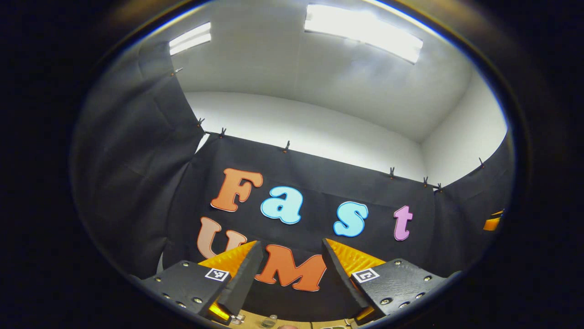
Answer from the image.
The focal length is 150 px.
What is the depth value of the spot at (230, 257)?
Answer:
3.4 in
